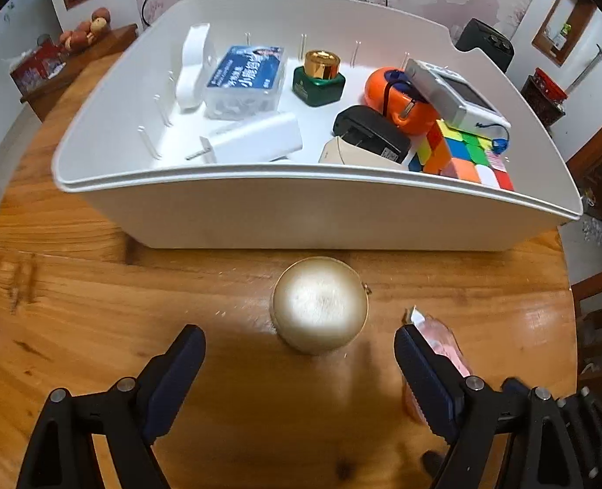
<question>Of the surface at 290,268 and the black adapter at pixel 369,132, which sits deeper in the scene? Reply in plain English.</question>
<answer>Comparing how far the surface at 290,268 and the black adapter at pixel 369,132 are from the camera, the farther is the black adapter at pixel 369,132.</answer>
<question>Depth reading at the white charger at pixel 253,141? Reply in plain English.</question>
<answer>Seen from the camera, the white charger at pixel 253,141 lies at a depth of 14.5 centimetres.</answer>
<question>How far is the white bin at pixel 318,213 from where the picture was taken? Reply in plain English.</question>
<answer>Measured from the camera, the white bin at pixel 318,213 is 11.2 centimetres away.</answer>
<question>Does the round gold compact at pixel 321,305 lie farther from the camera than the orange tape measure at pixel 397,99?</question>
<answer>no</answer>
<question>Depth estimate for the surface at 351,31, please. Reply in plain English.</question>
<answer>Looking through the camera, the surface at 351,31 is about 21.1 centimetres away.</answer>
